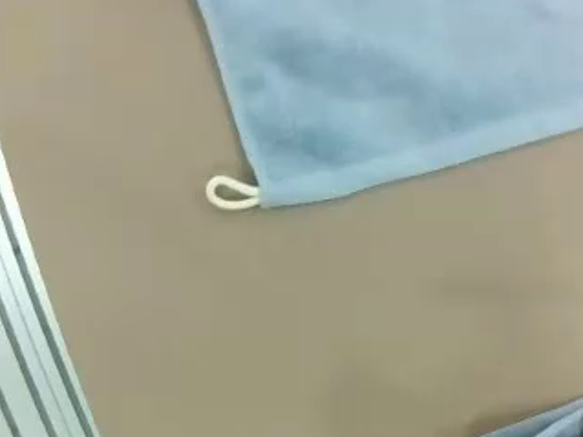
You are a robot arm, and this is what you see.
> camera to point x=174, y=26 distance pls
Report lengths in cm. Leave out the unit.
39.4
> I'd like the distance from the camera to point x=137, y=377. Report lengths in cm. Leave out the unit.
38.4
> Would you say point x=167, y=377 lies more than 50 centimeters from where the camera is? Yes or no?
No
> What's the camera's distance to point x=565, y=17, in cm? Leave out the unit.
43.1
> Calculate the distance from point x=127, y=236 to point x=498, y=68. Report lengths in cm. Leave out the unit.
26.2
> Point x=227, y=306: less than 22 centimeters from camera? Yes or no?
No
